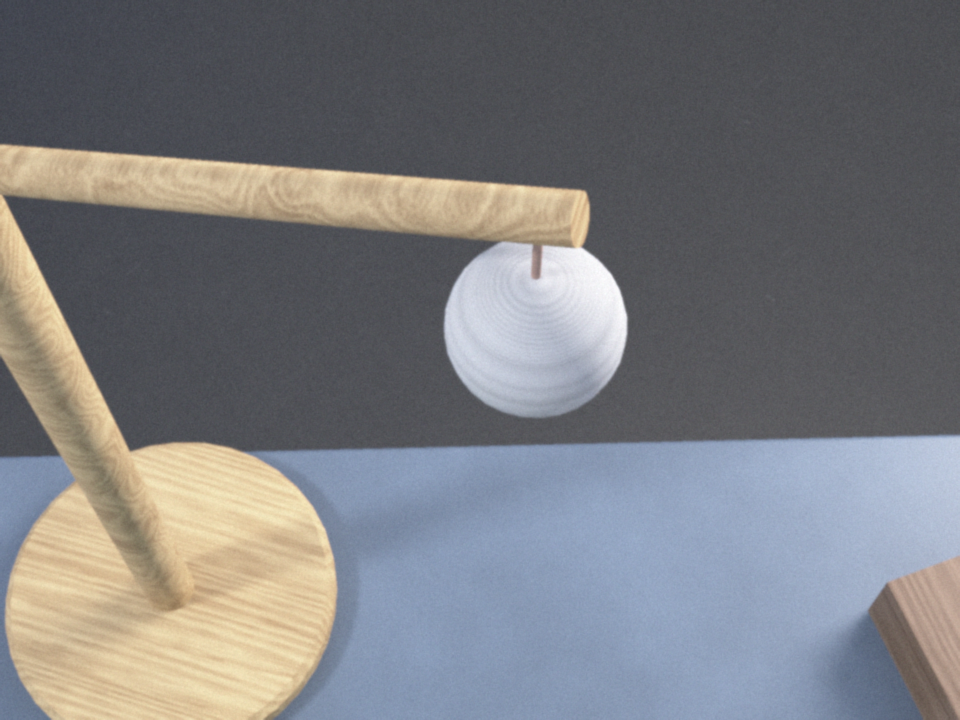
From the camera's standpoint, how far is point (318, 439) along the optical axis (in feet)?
5.010

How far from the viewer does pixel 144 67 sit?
176.1 centimetres

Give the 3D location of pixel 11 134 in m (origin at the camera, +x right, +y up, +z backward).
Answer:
(-0.544, 0.262, -1.714)

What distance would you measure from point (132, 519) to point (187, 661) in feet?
0.313

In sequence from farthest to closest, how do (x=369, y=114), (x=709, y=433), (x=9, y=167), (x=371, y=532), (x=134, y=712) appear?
(x=369, y=114) > (x=709, y=433) > (x=371, y=532) > (x=134, y=712) > (x=9, y=167)

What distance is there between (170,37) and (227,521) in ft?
4.233

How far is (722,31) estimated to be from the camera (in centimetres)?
178.6

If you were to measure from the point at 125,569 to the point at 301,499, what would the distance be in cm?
7.6

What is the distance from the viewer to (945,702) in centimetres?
55.5

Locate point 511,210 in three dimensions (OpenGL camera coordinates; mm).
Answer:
(6, 29, -283)

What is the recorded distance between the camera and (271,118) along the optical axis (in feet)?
5.657

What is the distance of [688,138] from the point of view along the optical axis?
5.611 ft

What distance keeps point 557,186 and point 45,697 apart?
1.183m

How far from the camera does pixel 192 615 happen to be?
0.587 m

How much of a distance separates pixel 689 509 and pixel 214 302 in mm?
1059

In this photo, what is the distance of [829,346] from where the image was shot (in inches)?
62.17

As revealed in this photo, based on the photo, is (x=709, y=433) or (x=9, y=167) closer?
(x=9, y=167)

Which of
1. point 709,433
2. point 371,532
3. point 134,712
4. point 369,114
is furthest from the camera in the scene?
point 369,114

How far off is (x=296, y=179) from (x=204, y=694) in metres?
0.325

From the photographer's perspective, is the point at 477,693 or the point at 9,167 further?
the point at 477,693

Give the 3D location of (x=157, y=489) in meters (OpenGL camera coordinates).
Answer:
(-0.134, -0.054, -0.613)

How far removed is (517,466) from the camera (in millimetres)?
633

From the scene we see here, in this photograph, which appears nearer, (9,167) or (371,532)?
(9,167)
